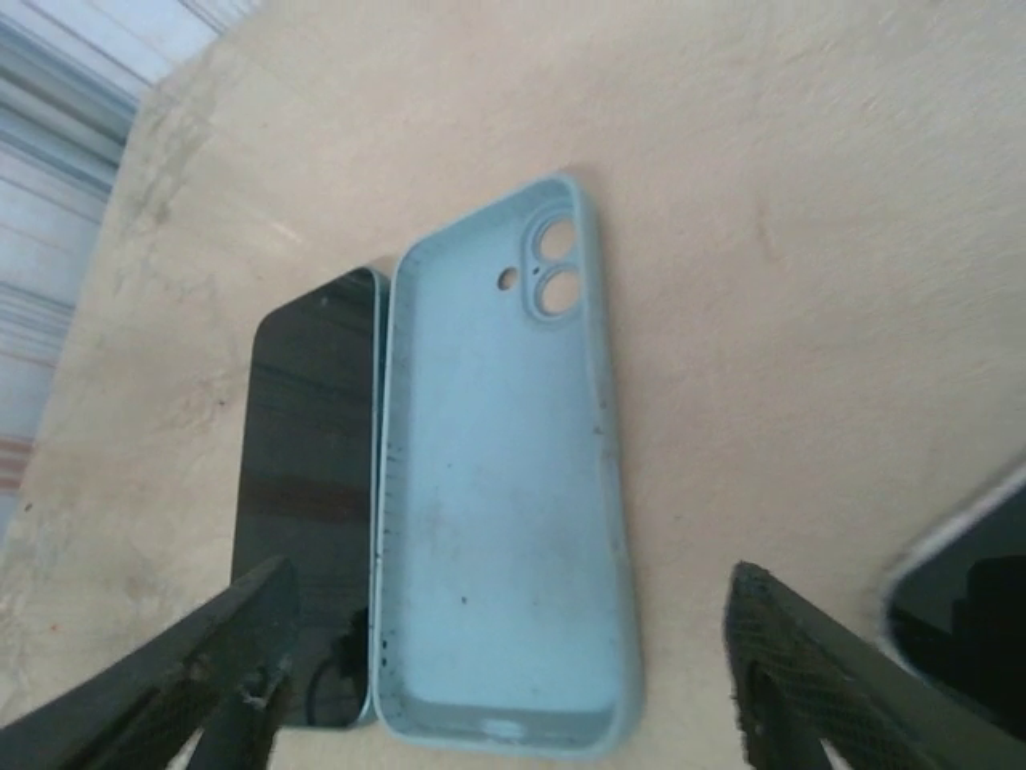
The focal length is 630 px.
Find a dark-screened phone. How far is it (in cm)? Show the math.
Pixel: (305, 482)
Edge pixels: (294, 726), (316, 289)
Size in pixels = √((316 − 294)² + (726 − 289)²) = 438 px
Actual size ≈ 14.6 cm
Depth = focal length × actual size ÷ size in pixels = 630 × 14.6 ÷ 438 = 21.0 cm
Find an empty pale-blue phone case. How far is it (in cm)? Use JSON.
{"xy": [499, 482], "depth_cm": 17.1}
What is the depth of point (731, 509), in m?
0.139
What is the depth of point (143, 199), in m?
0.399
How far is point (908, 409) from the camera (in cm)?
12.5
